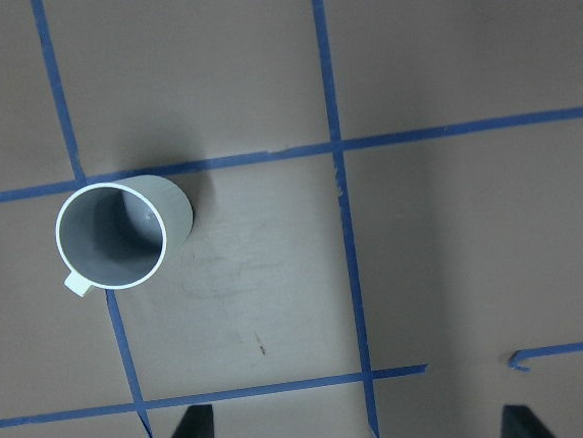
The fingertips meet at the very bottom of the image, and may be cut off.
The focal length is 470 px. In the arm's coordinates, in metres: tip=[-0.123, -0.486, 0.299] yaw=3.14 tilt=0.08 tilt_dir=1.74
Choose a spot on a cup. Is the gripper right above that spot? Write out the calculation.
Cup: at (118, 229)
Where the gripper would land: (328, 246)
Gap right in the picture: about -0.199 m
Gap up in the picture: about 0.024 m
Picture right, in the arm's axes = (cos(yaw), sin(yaw)) = (cos(3.14), sin(3.14)) = (-1.000, 0.002)
Picture up, in the arm's axes = (-sin(yaw), cos(yaw)) = (-0.002, -1.000)
Move = gap right * picture right + gap up * picture up = -0.199 * (-1.000, 0.002) + 0.024 * (-0.002, -1.000) = (0.199, -0.024) m
New position = tip + move = (-0.123, -0.486) + (0.199, -0.024) = (0.076, -0.510) m
Length of the move = sqrt(0.199^2 + (-0.024)^2) = 0.200 m
Lined up (within 0.02 m)? 0.200 >= 0.02, so no
